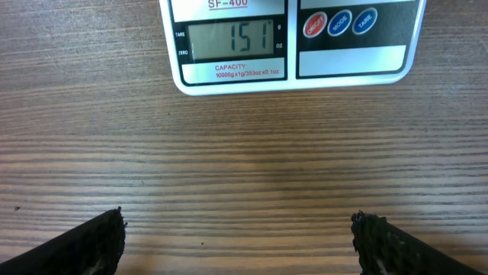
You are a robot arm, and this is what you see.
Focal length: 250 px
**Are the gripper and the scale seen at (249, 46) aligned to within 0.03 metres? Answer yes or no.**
no

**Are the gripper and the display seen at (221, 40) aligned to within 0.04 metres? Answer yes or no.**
no

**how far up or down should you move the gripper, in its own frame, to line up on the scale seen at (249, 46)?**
0.06 metres up

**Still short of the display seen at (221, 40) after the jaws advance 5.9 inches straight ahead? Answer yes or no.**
no

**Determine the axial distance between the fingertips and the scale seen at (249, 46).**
approximately 0.09 metres

